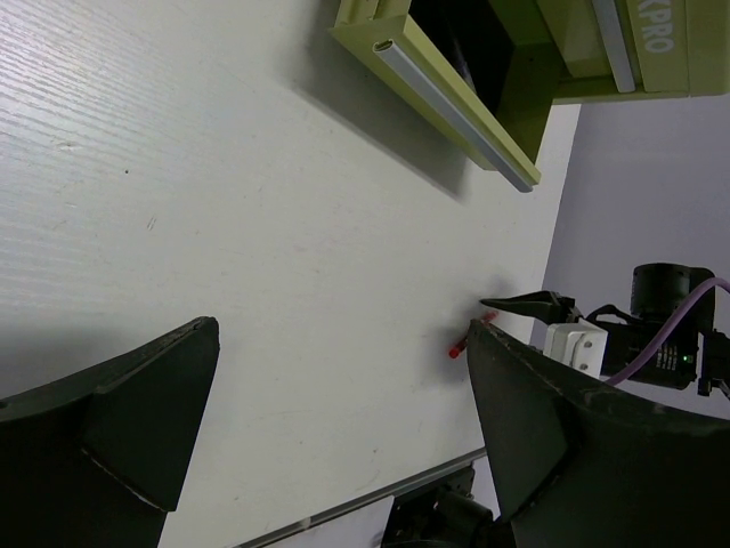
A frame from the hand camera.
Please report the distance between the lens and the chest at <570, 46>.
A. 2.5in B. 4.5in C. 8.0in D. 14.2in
D
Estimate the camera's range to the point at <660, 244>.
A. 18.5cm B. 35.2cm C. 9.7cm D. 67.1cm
D
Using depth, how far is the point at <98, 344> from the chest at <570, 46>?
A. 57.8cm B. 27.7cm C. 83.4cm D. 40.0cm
D
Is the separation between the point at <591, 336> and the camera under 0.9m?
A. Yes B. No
A
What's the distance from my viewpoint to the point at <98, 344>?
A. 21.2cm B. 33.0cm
A
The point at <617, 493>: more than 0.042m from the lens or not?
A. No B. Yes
B
